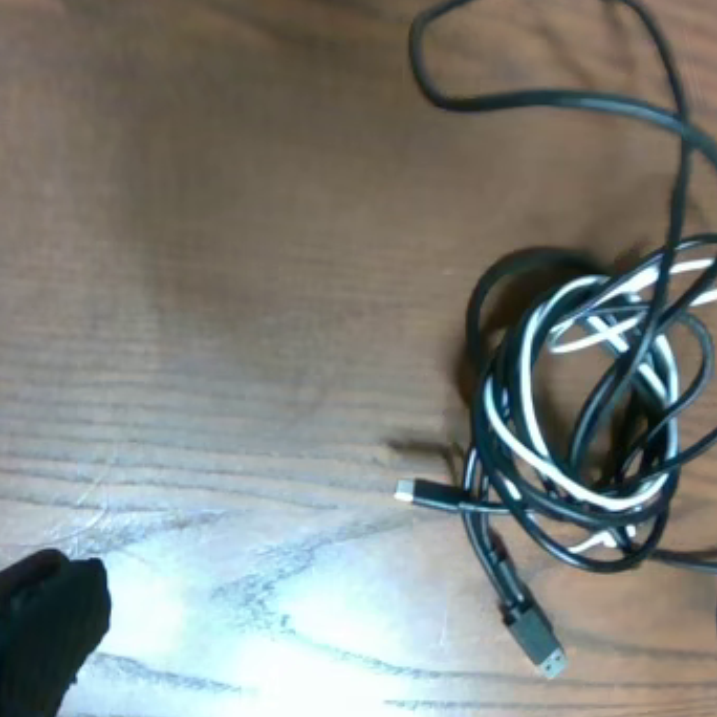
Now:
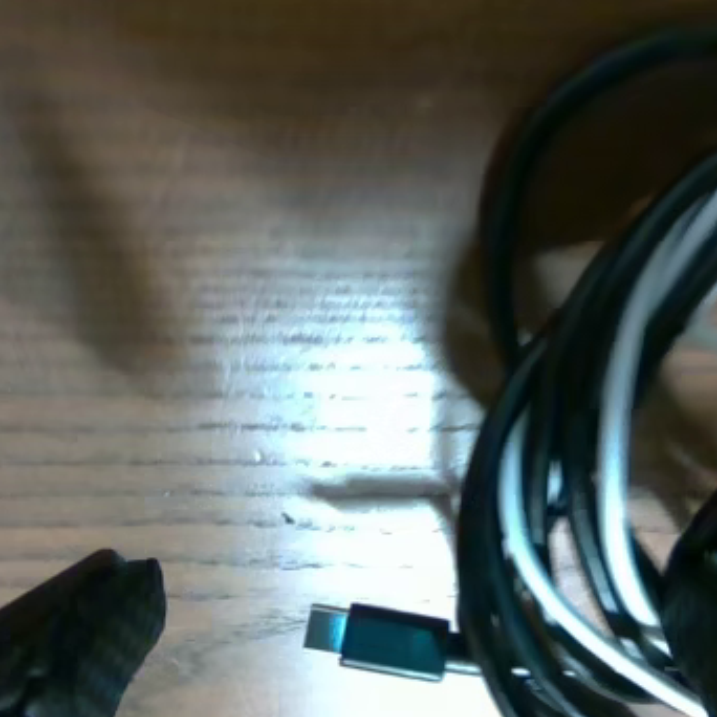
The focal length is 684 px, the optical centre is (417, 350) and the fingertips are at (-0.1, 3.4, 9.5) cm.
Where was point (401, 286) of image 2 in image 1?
[431, 348]
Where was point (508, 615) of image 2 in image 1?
[488, 459]
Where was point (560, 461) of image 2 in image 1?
[506, 389]
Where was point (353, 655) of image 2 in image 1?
[419, 496]
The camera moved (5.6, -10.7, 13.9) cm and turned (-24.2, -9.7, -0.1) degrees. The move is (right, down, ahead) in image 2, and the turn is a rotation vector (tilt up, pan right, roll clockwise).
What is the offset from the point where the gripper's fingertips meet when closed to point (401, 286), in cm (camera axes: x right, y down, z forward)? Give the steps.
In image 1: (431, 348)
Lens distortion: small
With the camera's turn undone = (431, 348) rotated by (24.2, 9.7, 0.1) degrees = (558, 36)
Shift in y = 36 - 286 = -250 px
Pixels from centre = 36 - 350 = -314 px
Depth = (focal length * move down - pixels from centre * move ahead) / shift = (684 * (-10.7) - (-314) * 13.9) / (-250) = (-7318.8 - (-4364.6)) / (-250) = -2954.2 / (-250) = 11.8 cm
Right of the camera = (x - centre x) * depth / focal length = (401 - 417) * 11.8 / 684 = -0.3 cm
Down from the camera = (y - centre y) * depth / focal length = (286 - 350) * 11.8 / 684 = -1.1 cm
From the fingertips = (right, down, depth) - fingertips = (-0.3, -1.1, 11.8) - (-0.1, 3.4, 9.5) = (-0.2, -4.5, 2.3) cm
Would the fingertips close on that exact spot? no
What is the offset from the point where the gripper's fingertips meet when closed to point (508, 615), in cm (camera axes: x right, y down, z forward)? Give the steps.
In image 1: (488, 459)
Lens distortion: small
With the camera's turn undone = (488, 459) rotated by (24.2, 9.7, 0.1) degrees = (613, 163)
Shift in y = 163 - 615 = -452 px
Pixels from centre = 163 - 350 = -187 px
Depth = (focal length * move down - pixels from centre * move ahead) / shift = (684 * (-10.7) - (-187) * 13.9) / (-452) = (-7318.8 - (-2599.3)) / (-452) = -4719.5 / (-452) = 10.4 cm
Right of the camera = (x - centre x) * depth / focal length = (508 - 417) * 10.4 / 684 = 1.4 cm
Down from the camera = (y - centre y) * depth / focal length = (615 - 350) * 10.4 / 684 = 4.0 cm
From the fingertips = (right, down, depth) - fingertips = (1.4, 4.0, 10.4) - (-0.1, 3.4, 9.5) = (1.5, 0.6, 0.9) cm
Would the fingertips close on that exact spot? yes
